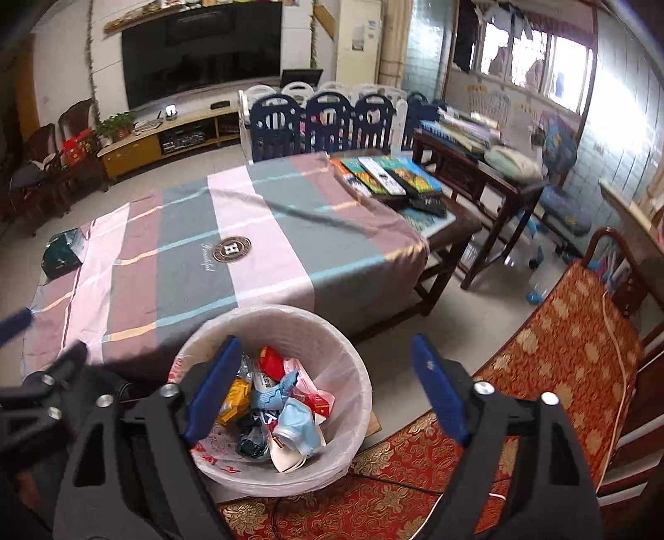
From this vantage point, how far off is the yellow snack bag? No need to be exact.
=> 31 centimeters.
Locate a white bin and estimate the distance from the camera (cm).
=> (332, 328), 36 centimeters
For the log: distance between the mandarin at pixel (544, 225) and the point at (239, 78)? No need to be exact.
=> I don't see any mandarin in this image.
